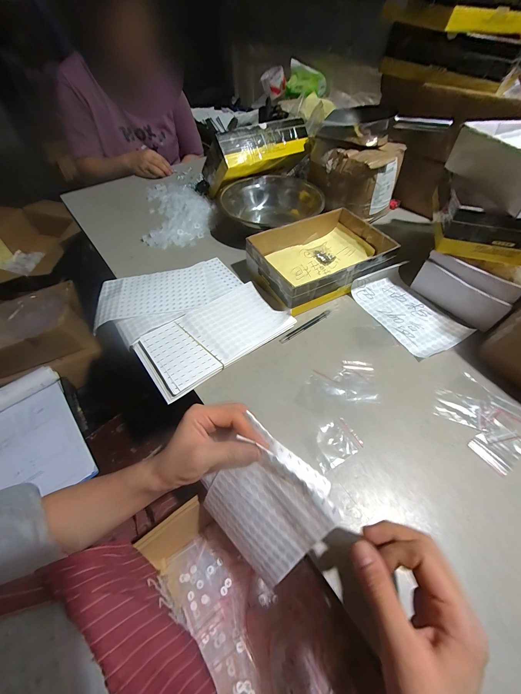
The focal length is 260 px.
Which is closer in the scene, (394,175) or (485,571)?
(485,571)

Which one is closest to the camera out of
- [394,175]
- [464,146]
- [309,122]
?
[464,146]

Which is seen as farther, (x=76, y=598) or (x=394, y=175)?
(x=394, y=175)

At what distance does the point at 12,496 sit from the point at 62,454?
0.324m

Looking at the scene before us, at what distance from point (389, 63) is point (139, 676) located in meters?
1.018

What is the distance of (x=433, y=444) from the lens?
0.354m

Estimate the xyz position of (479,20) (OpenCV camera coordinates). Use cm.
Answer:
(39.2, -58.5, 46.5)

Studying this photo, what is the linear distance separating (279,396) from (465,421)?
26.7 centimetres

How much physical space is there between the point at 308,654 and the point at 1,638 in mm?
361

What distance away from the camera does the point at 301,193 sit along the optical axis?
2.068ft

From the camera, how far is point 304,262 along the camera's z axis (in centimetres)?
54.3

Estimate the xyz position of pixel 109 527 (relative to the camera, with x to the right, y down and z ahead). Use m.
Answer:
(-0.185, 0.221, 0.318)

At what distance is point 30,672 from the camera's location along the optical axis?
0.159 metres

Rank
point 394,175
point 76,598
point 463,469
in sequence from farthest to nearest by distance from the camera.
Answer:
1. point 394,175
2. point 463,469
3. point 76,598

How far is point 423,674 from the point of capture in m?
0.163

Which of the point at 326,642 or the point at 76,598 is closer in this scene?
the point at 76,598

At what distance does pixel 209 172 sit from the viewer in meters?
0.700

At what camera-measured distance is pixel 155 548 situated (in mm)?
368

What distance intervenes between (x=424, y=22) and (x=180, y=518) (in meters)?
0.941

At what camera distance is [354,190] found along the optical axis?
599 mm

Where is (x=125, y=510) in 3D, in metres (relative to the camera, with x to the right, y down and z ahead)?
(-0.162, 0.197, 0.312)

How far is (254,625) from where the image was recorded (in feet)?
1.168

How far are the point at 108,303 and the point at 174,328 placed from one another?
154 mm
